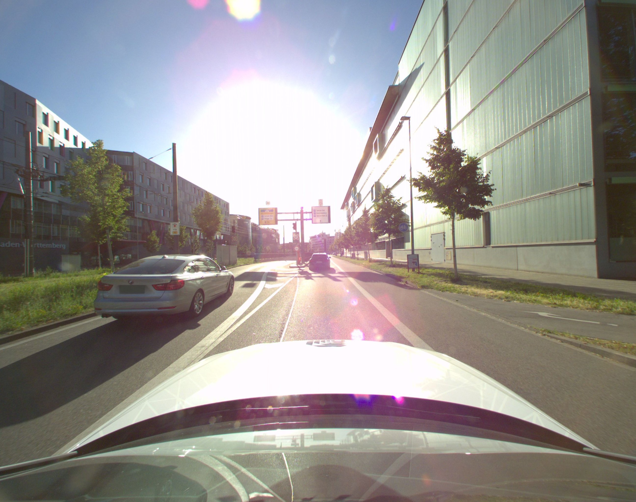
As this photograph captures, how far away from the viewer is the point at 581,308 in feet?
18.7

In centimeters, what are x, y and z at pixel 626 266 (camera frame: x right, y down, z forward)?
(1214, 67, 949)

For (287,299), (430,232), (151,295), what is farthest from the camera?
(430,232)

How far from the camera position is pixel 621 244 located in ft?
31.9

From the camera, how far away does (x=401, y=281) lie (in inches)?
473

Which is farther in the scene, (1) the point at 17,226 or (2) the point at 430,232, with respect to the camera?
(1) the point at 17,226

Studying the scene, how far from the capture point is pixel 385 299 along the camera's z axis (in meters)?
7.63

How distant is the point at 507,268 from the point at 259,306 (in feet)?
47.5

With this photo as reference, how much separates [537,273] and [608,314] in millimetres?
7699

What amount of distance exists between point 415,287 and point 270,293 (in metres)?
6.10

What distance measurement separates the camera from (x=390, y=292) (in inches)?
353

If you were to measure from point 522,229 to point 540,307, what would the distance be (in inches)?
367

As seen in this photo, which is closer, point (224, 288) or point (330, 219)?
point (224, 288)

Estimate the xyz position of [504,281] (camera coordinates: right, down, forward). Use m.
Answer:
(7.25, 1.25, 9.47)

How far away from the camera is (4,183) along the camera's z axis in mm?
35121

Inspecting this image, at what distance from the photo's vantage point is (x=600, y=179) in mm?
9525

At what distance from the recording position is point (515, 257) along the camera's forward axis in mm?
13431

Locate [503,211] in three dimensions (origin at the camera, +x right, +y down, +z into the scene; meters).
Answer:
(10.90, -2.29, 14.35)

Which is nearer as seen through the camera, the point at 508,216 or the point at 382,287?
the point at 382,287

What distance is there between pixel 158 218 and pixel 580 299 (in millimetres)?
82365

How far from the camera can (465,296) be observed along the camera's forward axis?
778 cm

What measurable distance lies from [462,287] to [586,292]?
3.18 metres

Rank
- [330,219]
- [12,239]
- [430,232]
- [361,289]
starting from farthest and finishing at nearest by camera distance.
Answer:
[12,239]
[330,219]
[430,232]
[361,289]
